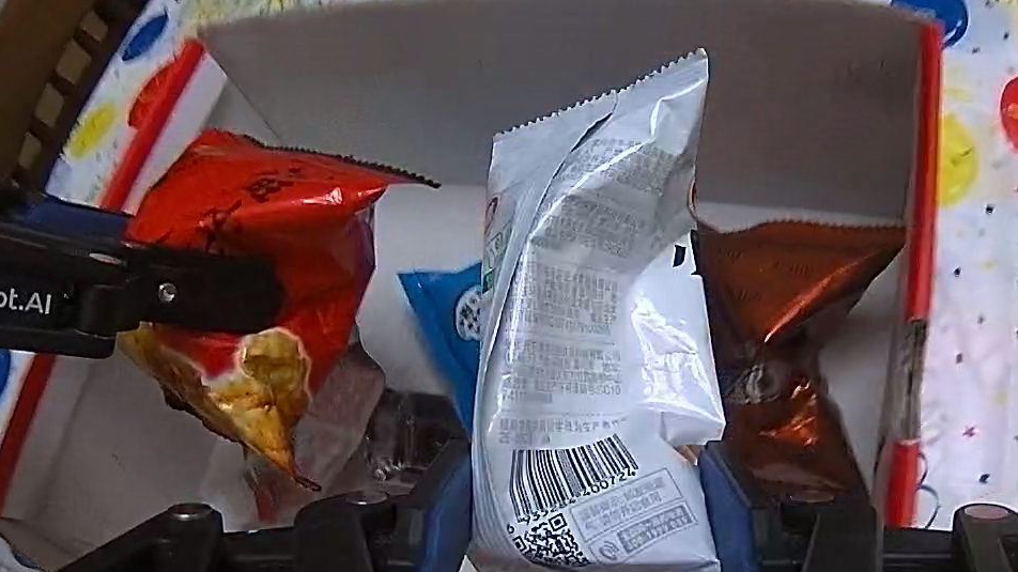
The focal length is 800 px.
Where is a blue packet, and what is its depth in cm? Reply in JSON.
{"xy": [442, 321], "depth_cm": 28.8}
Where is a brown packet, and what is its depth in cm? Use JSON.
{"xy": [784, 337], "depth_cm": 22.8}
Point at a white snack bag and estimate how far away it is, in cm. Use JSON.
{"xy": [597, 326], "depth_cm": 13.4}
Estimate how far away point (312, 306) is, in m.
0.212
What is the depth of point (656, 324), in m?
0.136
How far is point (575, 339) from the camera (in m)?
0.132
